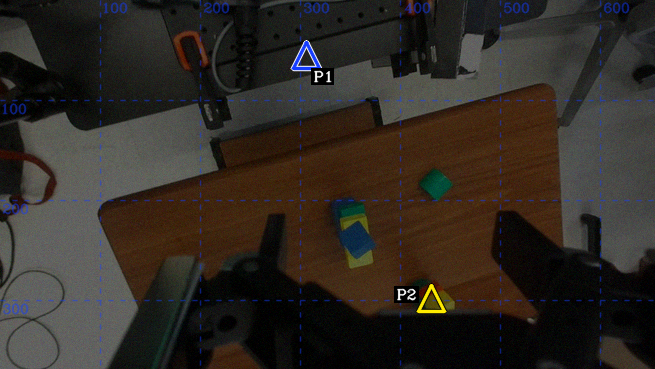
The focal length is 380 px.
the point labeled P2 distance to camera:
0.496 meters
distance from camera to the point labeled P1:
0.460 meters
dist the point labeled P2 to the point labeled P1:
0.344 meters
